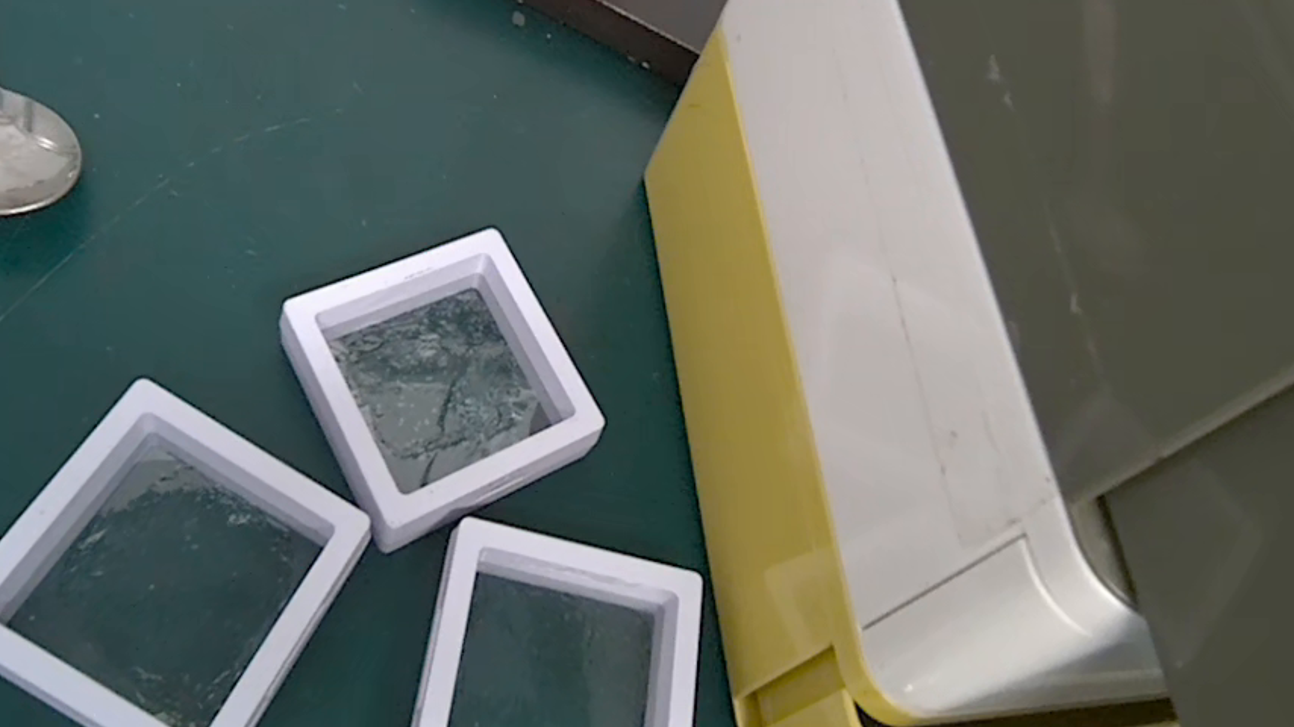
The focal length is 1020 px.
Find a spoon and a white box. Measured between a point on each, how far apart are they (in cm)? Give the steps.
Spoon: at (8, 158), depth ≈ 27.8 cm
White box: at (149, 423), depth ≈ 25.8 cm
Offset in the image plane ≈ 8.2 cm
Depth offset = 27.8 - 25.8 = 2.0 cm
Distance = sqrt(offset in the image plane^2 + depth offset^2) = sqrt(8.2^2 + 2.0^2) = 8.4 cm
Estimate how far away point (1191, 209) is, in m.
0.152
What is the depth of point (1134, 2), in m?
0.162
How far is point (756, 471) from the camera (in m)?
0.274
